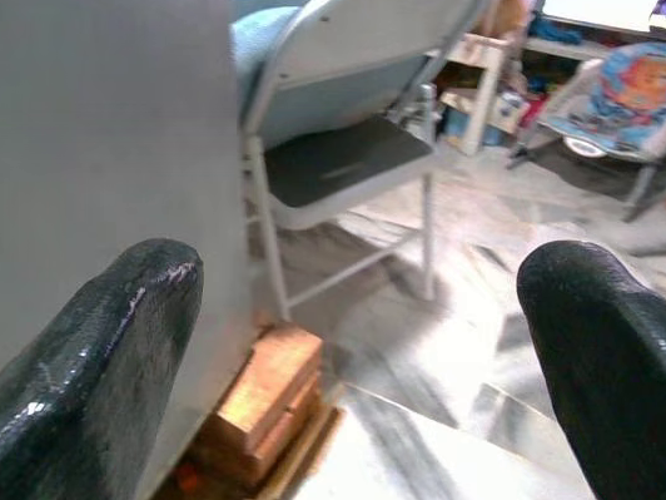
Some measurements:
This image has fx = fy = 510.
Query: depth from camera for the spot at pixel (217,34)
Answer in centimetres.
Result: Looks like 48.1 centimetres.
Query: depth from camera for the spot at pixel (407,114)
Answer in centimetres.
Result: Looks like 111.5 centimetres.
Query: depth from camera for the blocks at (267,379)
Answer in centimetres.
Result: Looks like 77.5 centimetres.
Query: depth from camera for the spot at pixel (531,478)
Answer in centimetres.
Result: Looks like 88.9 centimetres.
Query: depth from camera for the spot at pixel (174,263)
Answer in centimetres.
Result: Looks like 8.7 centimetres.
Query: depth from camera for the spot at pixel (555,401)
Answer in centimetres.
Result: Looks like 9.4 centimetres.
